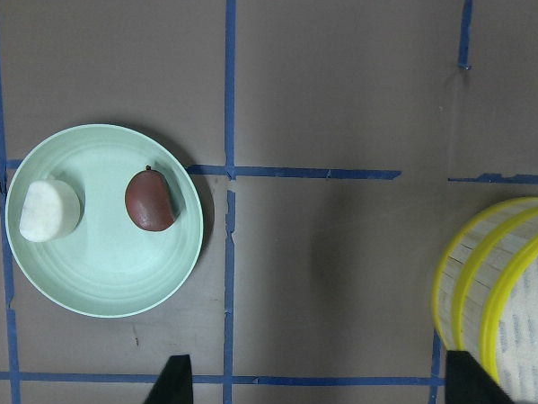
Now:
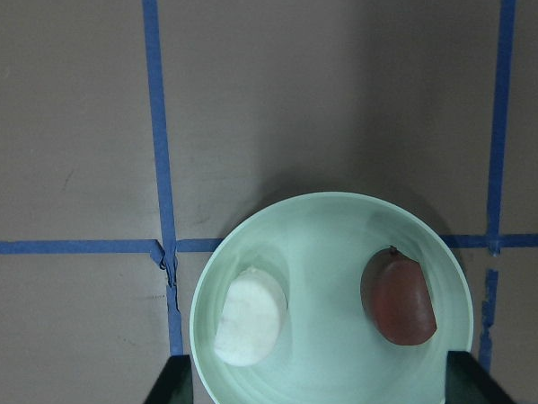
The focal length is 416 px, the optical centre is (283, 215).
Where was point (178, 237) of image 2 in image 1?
[8, 158]
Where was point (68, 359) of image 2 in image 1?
out of view
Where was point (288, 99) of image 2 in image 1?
[85, 64]
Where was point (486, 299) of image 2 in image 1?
[228, 212]
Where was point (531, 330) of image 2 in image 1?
[261, 237]
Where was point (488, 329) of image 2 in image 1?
[231, 235]
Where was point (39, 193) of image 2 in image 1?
out of view
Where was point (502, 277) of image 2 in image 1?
[238, 196]
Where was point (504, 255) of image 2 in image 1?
[238, 181]
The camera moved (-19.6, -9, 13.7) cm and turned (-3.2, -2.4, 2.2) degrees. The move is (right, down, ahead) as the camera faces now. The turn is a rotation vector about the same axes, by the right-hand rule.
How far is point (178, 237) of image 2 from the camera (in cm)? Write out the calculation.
Match in image 1: (8, 158)
Lens distortion: small
Corrected for the turn = (8, 158) rotated by (3.2, 2.4, -2.2) degrees = (28, 146)
Disparity in x = 28 - 178 = -150 px
Pixels from centre = 28 - 283 = -255 px
Depth = (focal length * move right - pixels from centre * move ahead) / disparity = (416 * (-19.6) - (-255) * 13.7) / (-150) = (-8153.6 - (-3493.5)) / (-150) = -4660.1 / (-150) = 31.1 cm
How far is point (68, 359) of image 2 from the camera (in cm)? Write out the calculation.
Match in image 1: out of view, so can't triangulate
Depth by eye: about 32.6 cm
